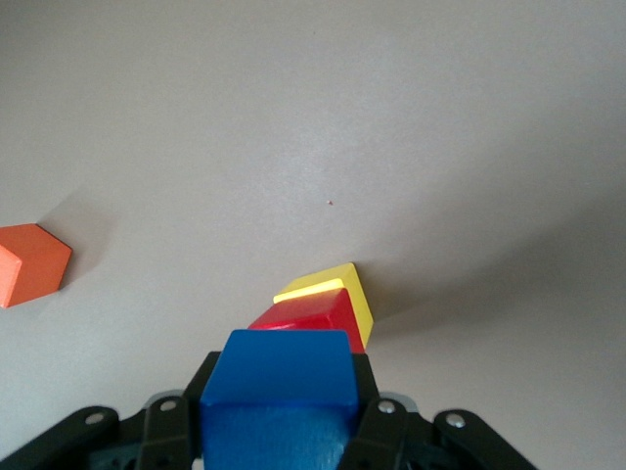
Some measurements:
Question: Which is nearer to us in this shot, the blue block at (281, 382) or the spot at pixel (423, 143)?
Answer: the blue block at (281, 382)

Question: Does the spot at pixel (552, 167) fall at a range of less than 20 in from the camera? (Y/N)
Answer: Y

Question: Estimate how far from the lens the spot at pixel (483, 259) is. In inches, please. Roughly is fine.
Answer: 10 in

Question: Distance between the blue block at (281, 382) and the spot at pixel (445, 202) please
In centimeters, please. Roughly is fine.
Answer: 19 cm

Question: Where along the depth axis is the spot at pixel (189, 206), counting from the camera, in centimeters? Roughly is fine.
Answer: 31 cm

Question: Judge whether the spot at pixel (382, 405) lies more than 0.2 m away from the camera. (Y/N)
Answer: N

